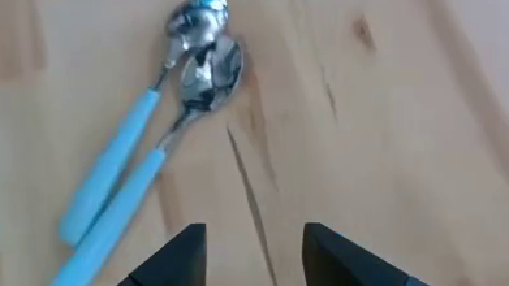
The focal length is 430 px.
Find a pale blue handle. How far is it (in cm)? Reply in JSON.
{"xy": [94, 190], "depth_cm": 21.3}
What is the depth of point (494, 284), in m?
0.190
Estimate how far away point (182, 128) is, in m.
0.223
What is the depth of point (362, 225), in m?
0.202
